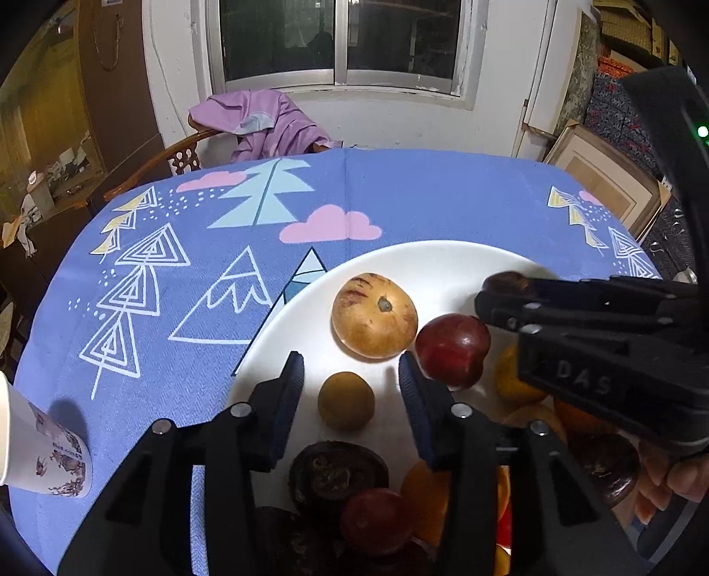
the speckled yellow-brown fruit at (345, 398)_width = 2.6 cm
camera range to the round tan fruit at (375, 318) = 13.2 cm
